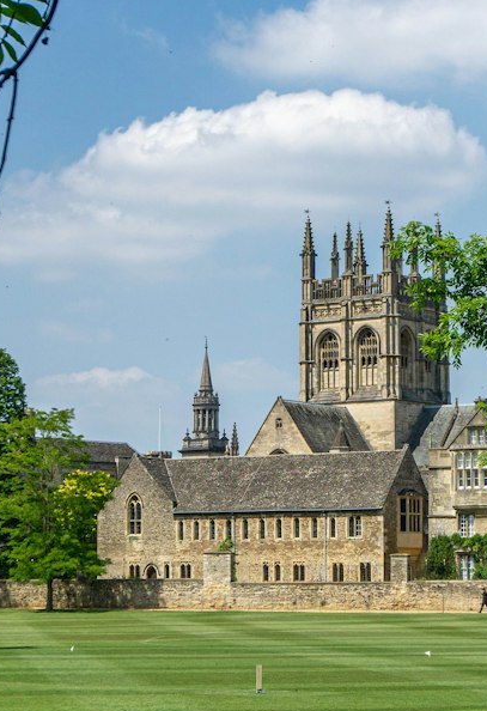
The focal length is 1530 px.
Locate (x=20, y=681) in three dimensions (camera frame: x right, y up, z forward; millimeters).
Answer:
(-4385, -6440, 30974)

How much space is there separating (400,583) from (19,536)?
750 inches

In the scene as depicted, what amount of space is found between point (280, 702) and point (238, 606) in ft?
179

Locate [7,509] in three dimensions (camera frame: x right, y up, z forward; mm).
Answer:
(-11099, -7229, 73555)

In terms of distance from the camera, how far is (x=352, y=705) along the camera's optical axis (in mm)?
26220

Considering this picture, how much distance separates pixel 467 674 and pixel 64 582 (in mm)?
49000

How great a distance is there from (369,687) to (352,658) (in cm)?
897

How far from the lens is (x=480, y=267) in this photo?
13.2m

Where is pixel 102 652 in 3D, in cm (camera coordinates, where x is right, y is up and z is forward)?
(-373, -790, 4149)

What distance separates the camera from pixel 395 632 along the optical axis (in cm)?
5358

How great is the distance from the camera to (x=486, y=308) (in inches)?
524

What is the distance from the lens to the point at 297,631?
5501 cm

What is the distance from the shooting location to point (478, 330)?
1328 centimetres

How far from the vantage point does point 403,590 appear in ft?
254

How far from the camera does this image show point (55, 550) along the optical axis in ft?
243

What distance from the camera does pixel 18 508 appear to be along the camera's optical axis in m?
73.8
